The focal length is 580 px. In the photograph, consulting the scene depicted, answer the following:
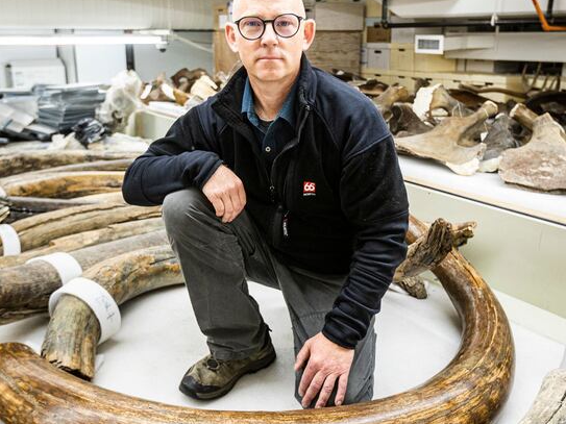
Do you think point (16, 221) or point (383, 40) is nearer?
point (16, 221)

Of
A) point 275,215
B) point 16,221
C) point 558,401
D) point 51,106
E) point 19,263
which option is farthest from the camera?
point 51,106

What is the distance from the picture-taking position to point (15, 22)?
17.2ft

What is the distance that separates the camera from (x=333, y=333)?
1.47 meters

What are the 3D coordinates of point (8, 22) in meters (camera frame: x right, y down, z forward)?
(-2.55, -1.77, 5.19)

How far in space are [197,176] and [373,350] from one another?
726 mm

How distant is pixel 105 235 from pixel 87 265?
13.4 inches

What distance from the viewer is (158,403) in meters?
1.45

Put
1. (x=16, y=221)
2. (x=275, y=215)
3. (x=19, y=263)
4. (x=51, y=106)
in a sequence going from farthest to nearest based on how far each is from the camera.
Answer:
(x=51, y=106), (x=16, y=221), (x=19, y=263), (x=275, y=215)

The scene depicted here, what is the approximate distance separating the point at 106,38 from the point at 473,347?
352 cm

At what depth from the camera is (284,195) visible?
167 cm

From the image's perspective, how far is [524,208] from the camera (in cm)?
235

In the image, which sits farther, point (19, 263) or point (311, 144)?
point (19, 263)

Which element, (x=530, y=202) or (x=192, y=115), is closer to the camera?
(x=192, y=115)

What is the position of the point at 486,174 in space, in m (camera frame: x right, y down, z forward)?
(0.99, -0.18, 2.88)

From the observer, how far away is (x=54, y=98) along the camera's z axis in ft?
17.1

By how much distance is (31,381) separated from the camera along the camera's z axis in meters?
1.51

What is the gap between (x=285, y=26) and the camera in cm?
151

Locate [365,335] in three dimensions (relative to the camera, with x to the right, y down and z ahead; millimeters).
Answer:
(220, 334, 1570)

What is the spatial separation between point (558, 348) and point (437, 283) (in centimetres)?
60

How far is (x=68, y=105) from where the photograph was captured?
16.6 ft

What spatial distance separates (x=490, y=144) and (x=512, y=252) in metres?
0.96

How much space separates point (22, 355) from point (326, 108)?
113cm
